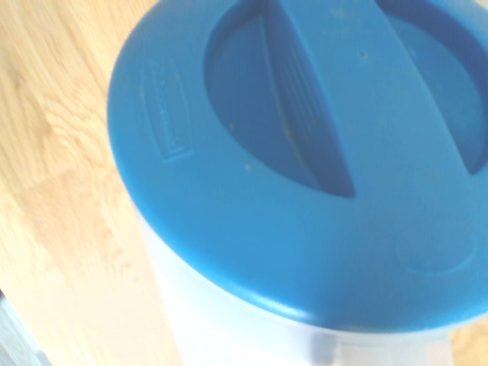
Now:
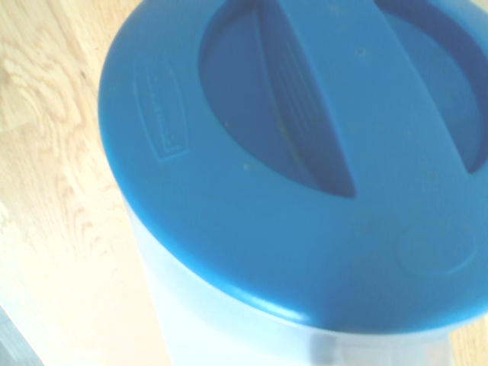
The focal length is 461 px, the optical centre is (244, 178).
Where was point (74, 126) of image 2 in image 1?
[111, 169]
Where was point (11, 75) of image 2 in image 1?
[53, 126]
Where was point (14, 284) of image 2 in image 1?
[58, 330]
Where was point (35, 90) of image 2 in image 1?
[74, 138]
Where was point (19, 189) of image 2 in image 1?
[61, 234]
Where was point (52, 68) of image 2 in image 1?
[89, 117]
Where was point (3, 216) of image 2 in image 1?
[47, 261]
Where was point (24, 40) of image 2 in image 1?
[63, 94]
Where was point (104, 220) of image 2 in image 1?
[140, 260]
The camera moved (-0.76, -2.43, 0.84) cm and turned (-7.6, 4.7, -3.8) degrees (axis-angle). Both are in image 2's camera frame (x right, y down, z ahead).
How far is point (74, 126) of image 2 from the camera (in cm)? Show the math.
In image 1: (111, 169)
Lens distortion: small
Without the rotation = (111, 169) rotated by (7.6, -4.7, 3.8) degrees = (70, 96)
Disparity in y = 96 - 126 = -30 px
Pixels from centre = 96 - 178 = -82 px
Depth = (focal length * move down - pixels from centre * move ahead) / disparity = (461 * (-2.43) - (-82) * 0.84) / (-30) = (-1120.23 - (-68.88)) / (-30) = -1051.35 / (-30) = 35.0 cm
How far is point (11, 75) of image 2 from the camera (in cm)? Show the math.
In image 1: (53, 126)
Lens distortion: small
Without the rotation = (53, 126) rotated by (7.6, -4.7, 3.8) degrees = (7, 45)
Disparity in y = 45 - 75 = -30 px
Pixels from centre = 45 - 178 = -133 px
Depth = (focal length * move down - pixels from centre * move ahead) / disparity = (461 * (-2.43) - (-133) * 0.84) / (-30) = (-1120.23 - (-111.72)) / (-30) = -1008.51 / (-30) = 33.6 cm
